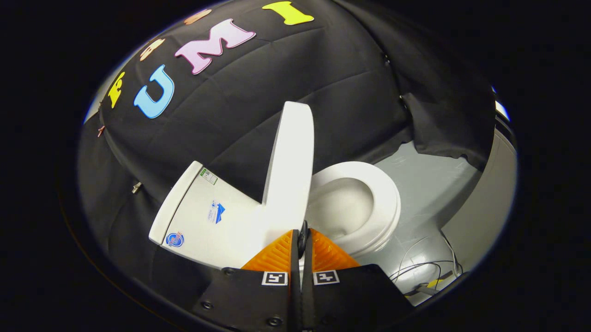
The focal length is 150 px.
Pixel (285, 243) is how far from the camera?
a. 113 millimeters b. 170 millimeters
a
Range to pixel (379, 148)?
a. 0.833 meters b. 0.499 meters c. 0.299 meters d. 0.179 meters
a
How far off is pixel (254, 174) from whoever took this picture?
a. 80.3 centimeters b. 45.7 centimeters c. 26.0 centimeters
a
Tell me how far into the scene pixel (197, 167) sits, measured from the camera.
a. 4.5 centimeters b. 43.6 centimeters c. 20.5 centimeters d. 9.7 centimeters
b
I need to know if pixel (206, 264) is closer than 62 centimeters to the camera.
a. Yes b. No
a
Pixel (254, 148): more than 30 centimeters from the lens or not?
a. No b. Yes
b
